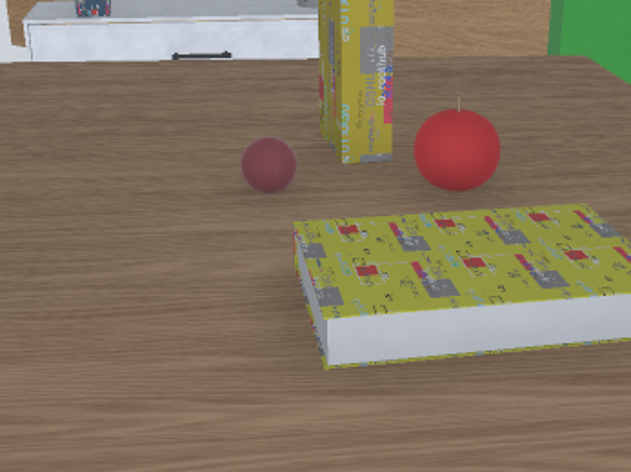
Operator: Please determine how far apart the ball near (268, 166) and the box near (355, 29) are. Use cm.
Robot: 12.9
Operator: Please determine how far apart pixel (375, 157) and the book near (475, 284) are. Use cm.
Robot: 28.2
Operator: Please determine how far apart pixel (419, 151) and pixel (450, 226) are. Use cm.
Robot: 13.0
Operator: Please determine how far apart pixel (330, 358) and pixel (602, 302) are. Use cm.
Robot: 13.5
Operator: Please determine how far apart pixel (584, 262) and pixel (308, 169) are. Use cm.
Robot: 28.1
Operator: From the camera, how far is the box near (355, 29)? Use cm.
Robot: 69.1
